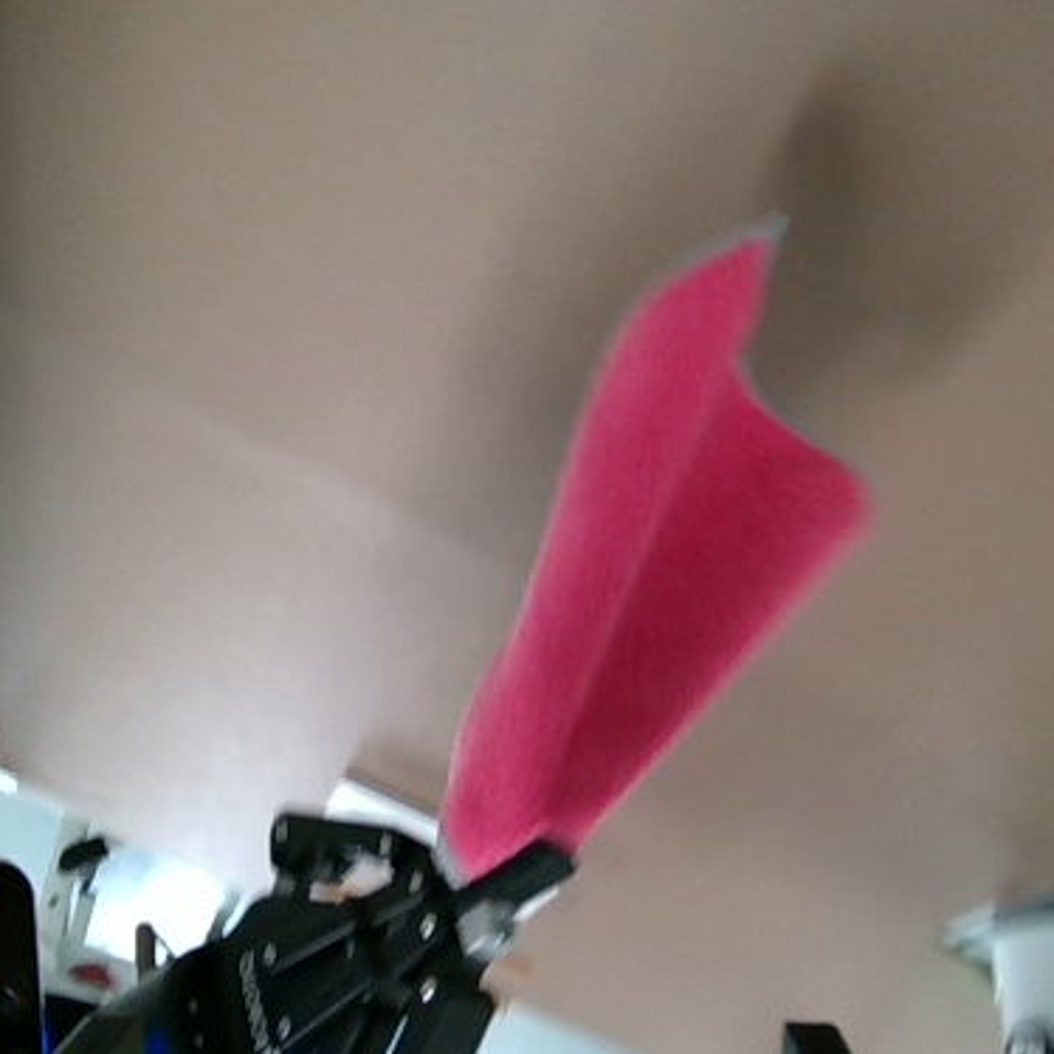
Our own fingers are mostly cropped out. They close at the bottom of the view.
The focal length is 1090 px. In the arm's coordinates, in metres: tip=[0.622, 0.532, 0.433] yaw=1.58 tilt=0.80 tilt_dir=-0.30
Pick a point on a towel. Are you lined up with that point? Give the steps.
Towel: pixel (652, 587)
Spot straight below the gripper: (830, 4)
Offset right in the picture ≈ -0.021 m
Offset up in the picture ≈ -0.174 m
Picture right, in the arm's axes = (cos(yaw), sin(yaw)) = (cos(1.58), sin(1.58)) = (-0.009, 1.000)
Picture up, in the arm's axes = (-sin(yaw), cos(yaw)) = (-1.000, -0.009)
Move = offset right * picture right + offset up * picture up = -0.021 * (-0.009, 1.000) + (-0.174) * (-1.000, -0.009) = (0.174, -0.019) m
Goal = tip + move = (0.622, 0.532) + (0.174, -0.019) = (0.796, 0.513) m
Length of the move = sqrt(0.174^2 + (-0.019)^2) = 0.175 m
Lined up (within 0.02 m)? 0.175 >= 0.02, so no
